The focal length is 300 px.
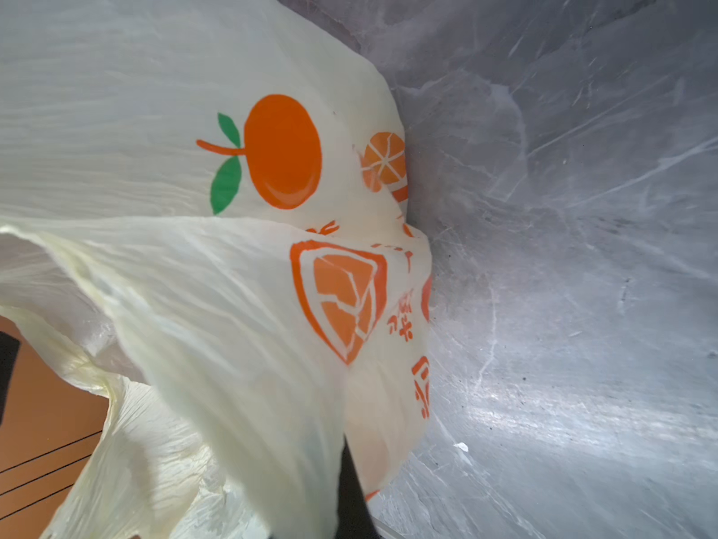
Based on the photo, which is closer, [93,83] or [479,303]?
[93,83]

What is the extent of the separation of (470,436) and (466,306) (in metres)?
0.107

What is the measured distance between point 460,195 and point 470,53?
3.71 inches

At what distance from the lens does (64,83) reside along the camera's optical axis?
0.066 m

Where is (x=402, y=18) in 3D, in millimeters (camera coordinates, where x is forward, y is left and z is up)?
(261, -36, 200)

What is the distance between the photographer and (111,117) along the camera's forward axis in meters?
0.072

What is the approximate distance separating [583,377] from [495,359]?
2.07 inches

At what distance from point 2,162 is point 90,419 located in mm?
783

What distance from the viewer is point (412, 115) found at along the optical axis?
0.268m

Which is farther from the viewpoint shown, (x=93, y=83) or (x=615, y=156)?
(x=615, y=156)

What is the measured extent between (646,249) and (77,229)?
24.8cm

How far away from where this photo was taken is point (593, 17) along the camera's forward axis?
182 mm

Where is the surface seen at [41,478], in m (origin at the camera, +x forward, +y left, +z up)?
(0.523, 0.615, -0.377)

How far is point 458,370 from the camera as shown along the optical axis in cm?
27.4

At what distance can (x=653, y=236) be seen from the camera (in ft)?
0.592

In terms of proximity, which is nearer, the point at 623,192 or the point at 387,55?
the point at 623,192

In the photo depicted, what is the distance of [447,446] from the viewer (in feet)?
0.960

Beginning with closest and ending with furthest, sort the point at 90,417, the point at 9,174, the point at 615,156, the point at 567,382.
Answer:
1. the point at 9,174
2. the point at 615,156
3. the point at 567,382
4. the point at 90,417

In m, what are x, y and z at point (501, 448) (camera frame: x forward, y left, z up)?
(0.256, -0.111, -0.132)

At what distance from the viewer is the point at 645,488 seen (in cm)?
20.0

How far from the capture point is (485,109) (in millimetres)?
227

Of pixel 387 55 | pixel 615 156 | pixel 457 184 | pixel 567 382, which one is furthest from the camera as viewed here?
pixel 387 55
